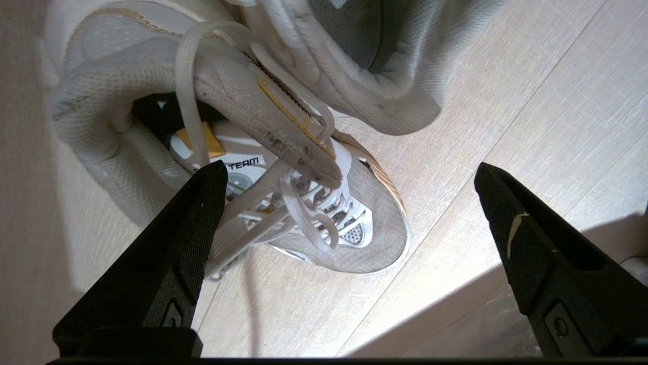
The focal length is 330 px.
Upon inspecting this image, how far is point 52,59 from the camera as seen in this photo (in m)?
0.196

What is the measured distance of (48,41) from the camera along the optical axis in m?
0.191

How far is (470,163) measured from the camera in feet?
1.094

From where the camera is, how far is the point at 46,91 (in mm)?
206

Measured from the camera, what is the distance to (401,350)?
0.509 metres

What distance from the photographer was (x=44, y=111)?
212mm
